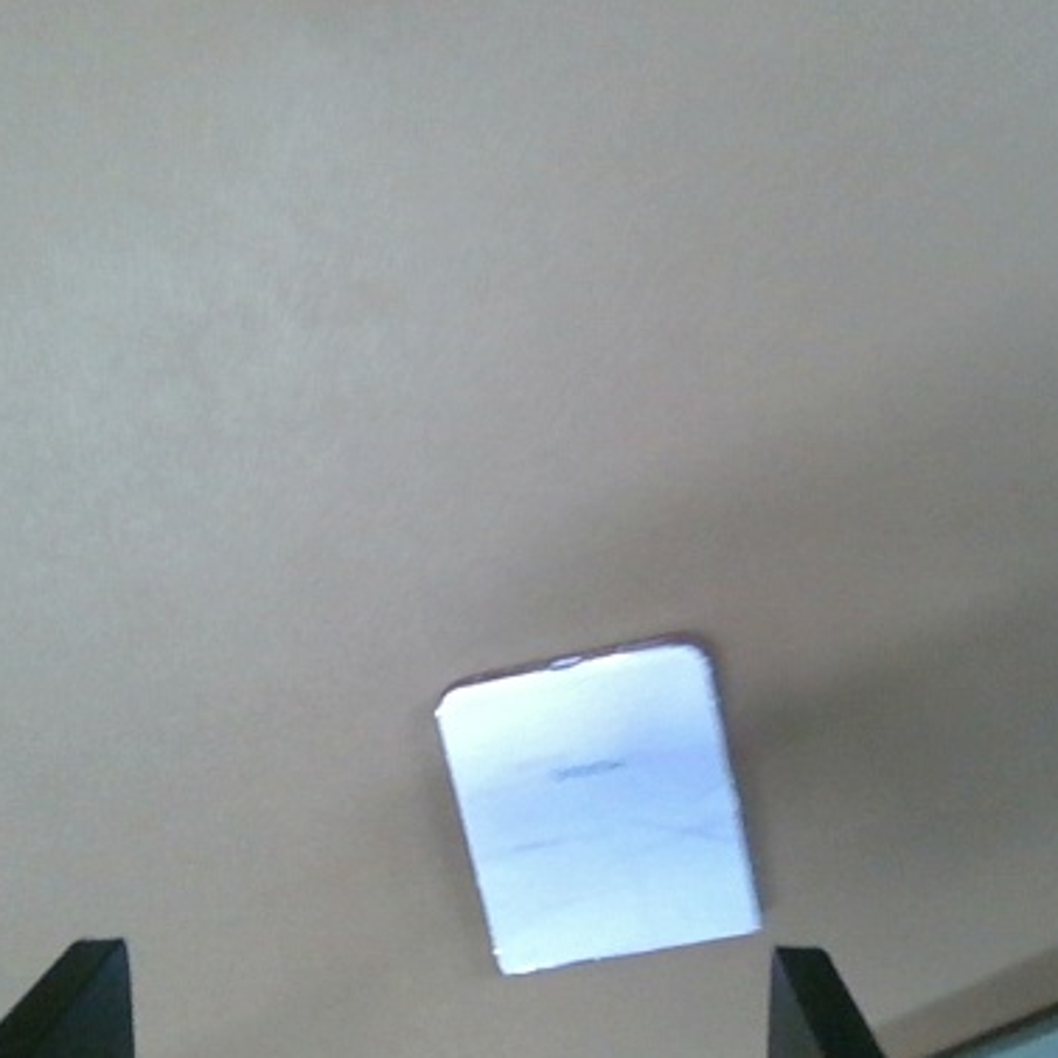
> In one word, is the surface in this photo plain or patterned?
Plain
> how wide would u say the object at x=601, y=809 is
7.6 centimetres
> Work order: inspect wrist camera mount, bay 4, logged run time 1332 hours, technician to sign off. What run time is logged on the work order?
1332 hours
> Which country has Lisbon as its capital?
Portugal
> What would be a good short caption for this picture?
Pale rounded object between dark gripper tips
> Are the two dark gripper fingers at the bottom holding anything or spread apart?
The gripper fingers are spread apart and not holding anything.
